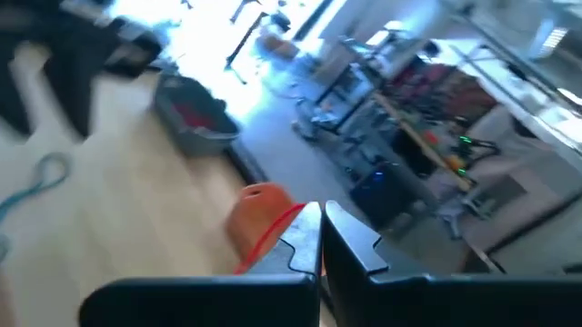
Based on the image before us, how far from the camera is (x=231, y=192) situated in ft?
1.596

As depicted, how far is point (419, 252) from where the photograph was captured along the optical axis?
3.180 meters

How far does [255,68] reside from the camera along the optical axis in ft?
12.415

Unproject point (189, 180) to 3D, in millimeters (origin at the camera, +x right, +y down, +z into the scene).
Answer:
(-162, 24, 443)

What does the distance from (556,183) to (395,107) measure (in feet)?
5.891

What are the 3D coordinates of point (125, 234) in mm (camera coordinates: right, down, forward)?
(-189, 78, 320)

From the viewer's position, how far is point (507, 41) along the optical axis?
125.47 inches

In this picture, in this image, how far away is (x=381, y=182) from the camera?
2.839m

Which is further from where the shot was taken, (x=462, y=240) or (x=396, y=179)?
(x=462, y=240)

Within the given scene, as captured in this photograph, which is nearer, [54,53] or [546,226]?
[54,53]

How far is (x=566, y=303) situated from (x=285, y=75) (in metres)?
4.548

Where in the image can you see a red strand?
(267, 232)

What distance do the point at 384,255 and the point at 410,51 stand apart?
3.462 meters

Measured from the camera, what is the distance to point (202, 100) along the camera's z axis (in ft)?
1.815

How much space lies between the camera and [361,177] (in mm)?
3299

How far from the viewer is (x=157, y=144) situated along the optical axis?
45.1 centimetres

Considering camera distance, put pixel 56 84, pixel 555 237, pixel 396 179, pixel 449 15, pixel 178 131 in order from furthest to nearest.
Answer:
pixel 449 15 → pixel 555 237 → pixel 396 179 → pixel 178 131 → pixel 56 84

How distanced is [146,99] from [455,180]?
303.0cm
